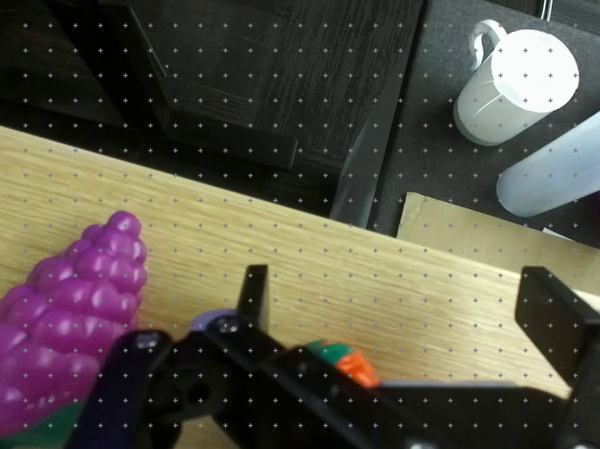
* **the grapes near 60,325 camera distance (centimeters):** 13.7
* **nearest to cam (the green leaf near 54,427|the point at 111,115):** green leaf near 54,427
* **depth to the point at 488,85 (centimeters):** 38.1
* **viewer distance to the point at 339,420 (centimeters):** 7.8
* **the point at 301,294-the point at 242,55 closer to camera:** point at 301,294
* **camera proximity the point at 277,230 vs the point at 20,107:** point at 277,230
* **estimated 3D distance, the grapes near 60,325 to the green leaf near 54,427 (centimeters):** 3.0
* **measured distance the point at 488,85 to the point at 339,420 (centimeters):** 37.1
